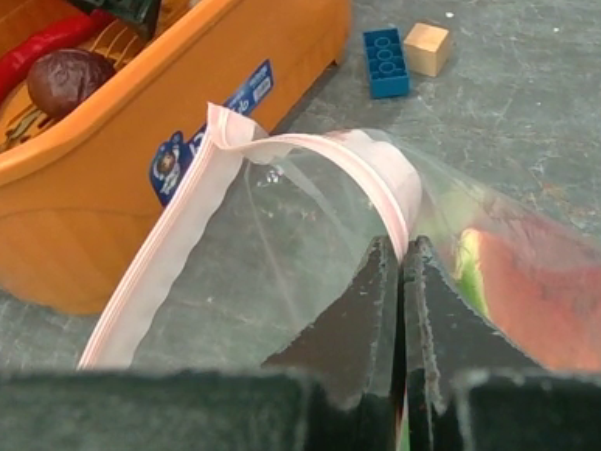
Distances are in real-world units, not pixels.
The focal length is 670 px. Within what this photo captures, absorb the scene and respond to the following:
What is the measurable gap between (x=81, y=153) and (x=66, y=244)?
0.064m

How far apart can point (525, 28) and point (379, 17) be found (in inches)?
5.23

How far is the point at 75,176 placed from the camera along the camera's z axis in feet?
1.147

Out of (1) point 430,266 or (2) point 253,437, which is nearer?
(2) point 253,437

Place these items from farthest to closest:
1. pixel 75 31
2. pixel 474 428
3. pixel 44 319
1. pixel 75 31
2. pixel 44 319
3. pixel 474 428

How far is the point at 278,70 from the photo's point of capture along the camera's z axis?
0.467 meters

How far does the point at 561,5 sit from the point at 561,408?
625 millimetres

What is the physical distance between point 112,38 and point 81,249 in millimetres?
248

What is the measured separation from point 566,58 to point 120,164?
0.374m

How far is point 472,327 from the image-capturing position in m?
0.092

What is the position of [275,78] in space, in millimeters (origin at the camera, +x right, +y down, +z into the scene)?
(-16, -103, 470)

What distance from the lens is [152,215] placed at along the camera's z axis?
41.4cm

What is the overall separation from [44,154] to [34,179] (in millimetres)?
18

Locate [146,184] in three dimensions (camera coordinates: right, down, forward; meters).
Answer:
(-0.085, -0.024, 0.397)

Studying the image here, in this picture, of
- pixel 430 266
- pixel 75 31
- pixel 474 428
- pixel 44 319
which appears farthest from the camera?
pixel 75 31

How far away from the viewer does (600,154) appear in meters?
0.471

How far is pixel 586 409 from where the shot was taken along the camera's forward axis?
0.032 metres

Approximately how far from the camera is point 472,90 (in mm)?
529

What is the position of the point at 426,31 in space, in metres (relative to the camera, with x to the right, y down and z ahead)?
(0.103, -0.159, 0.534)

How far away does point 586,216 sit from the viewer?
443 millimetres

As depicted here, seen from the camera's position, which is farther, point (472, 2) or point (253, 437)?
point (472, 2)

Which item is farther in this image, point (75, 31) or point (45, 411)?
point (75, 31)

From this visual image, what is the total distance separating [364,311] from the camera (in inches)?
3.93
